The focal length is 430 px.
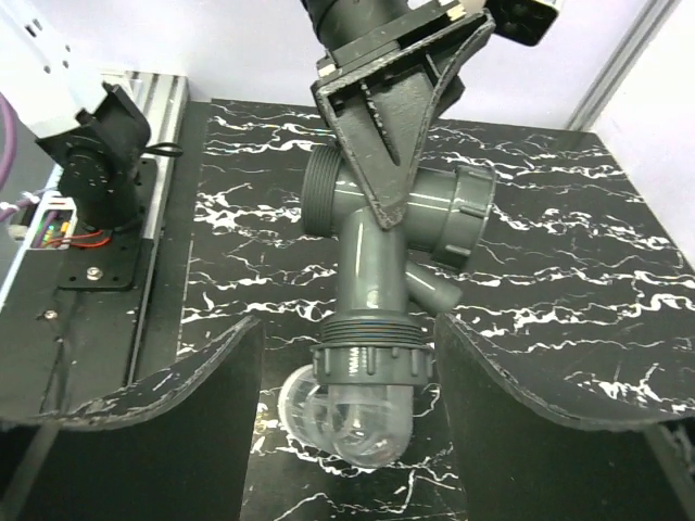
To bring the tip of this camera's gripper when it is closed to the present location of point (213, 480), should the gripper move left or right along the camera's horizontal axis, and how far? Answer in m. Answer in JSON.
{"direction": "left", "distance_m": 0.029}

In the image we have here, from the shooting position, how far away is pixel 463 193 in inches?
9.31

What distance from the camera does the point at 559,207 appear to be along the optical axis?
650 mm

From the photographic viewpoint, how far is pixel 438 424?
414 mm

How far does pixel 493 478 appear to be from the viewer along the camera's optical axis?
8.4cm

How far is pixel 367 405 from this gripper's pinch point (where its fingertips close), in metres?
0.08

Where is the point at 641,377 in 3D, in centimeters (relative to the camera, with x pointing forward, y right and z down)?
(48.9, 33.7, 13.0)

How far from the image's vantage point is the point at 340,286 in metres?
0.24

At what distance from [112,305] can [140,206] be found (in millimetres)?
122

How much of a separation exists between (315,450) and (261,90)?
0.57 meters

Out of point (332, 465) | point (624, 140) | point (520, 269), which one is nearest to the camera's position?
point (332, 465)

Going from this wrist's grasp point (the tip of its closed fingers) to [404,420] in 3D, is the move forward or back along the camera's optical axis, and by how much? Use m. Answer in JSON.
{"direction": "forward", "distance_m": 0.069}

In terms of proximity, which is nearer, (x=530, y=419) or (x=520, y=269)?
(x=530, y=419)

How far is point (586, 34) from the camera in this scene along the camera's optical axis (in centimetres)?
68.5

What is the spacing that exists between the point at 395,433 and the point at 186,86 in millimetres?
654

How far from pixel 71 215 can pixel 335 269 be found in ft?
1.02

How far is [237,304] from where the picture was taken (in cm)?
45.3

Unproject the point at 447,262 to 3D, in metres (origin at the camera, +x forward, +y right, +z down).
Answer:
(0.250, 0.056, -0.002)

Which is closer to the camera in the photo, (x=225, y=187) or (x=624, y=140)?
(x=225, y=187)

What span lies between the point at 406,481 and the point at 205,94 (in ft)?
2.13

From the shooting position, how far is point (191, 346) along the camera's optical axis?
41.6cm

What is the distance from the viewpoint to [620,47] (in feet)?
2.32

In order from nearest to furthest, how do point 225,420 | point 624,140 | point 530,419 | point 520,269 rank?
point 530,419 < point 225,420 < point 520,269 < point 624,140

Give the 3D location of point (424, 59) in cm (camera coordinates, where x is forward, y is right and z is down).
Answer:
(22.8, 3.9, -11.1)

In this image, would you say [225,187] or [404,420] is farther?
[225,187]

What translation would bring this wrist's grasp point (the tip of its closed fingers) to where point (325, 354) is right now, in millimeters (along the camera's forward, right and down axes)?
(74, -12, 27)

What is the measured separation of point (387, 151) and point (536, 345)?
1.173 ft
